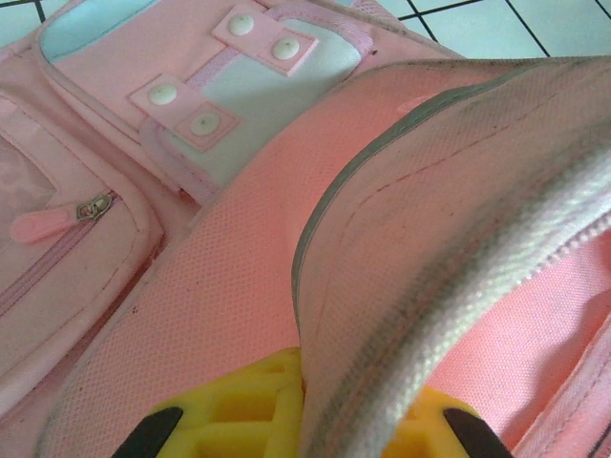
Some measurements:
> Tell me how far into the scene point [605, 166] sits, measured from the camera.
around 5.1 centimeters
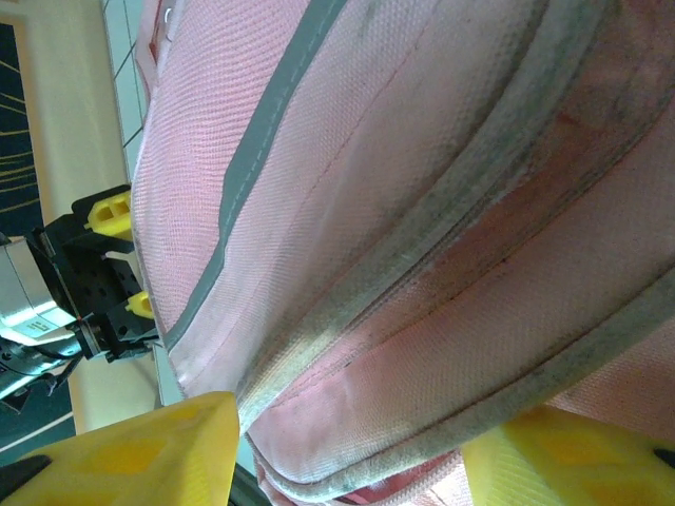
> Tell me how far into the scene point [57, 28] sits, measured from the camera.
around 63.6 centimeters
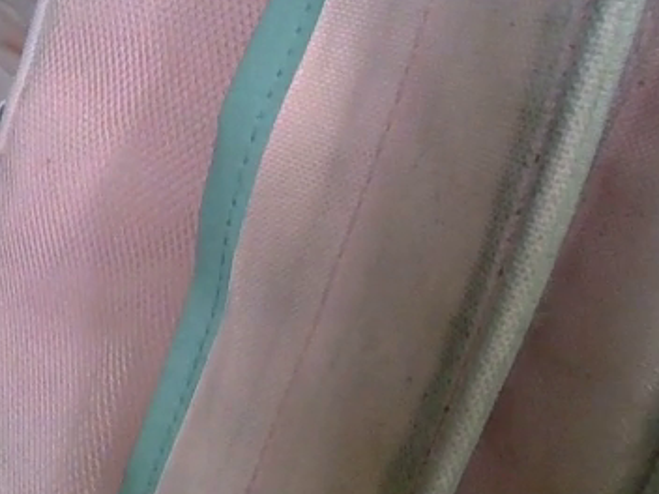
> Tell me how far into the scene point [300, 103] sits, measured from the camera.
around 11.7 centimeters
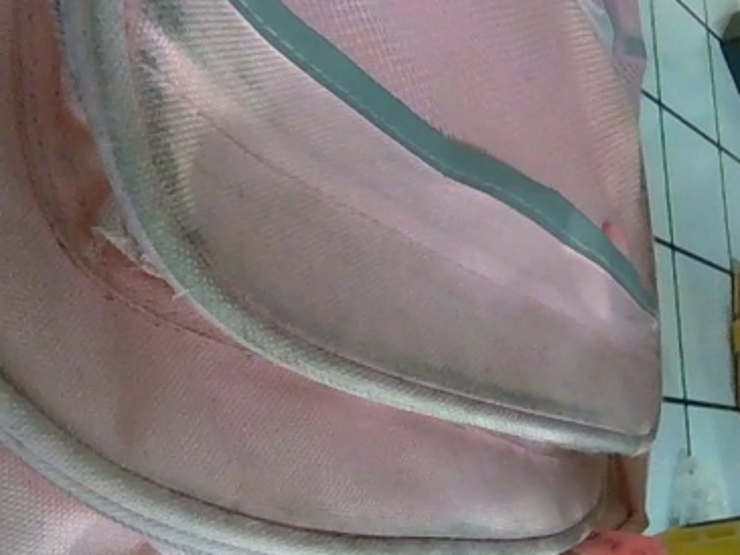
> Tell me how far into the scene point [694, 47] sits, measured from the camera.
around 60.3 centimeters
